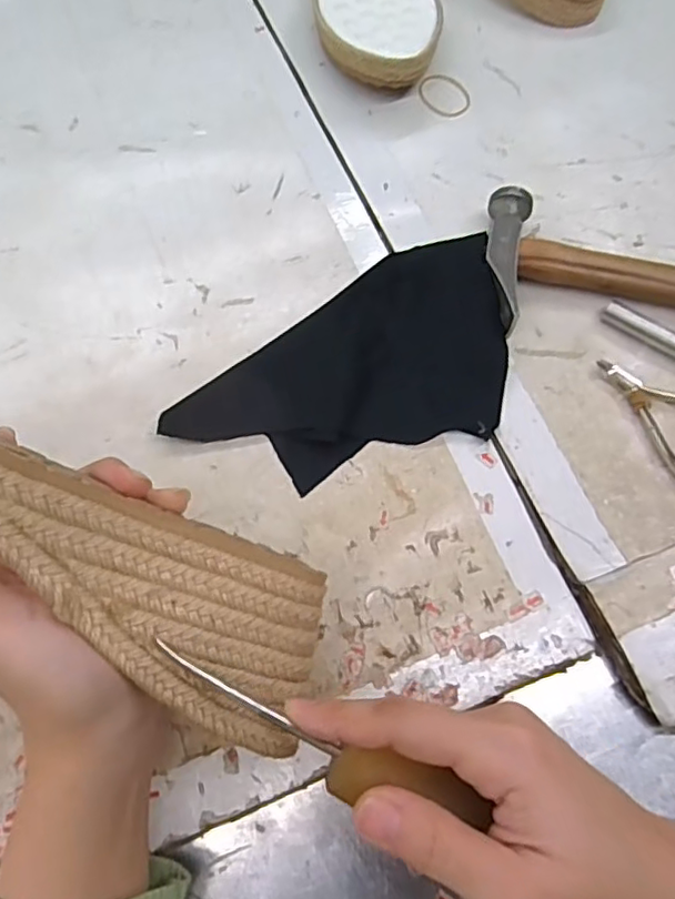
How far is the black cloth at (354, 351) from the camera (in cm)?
36.2
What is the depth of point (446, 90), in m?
0.460
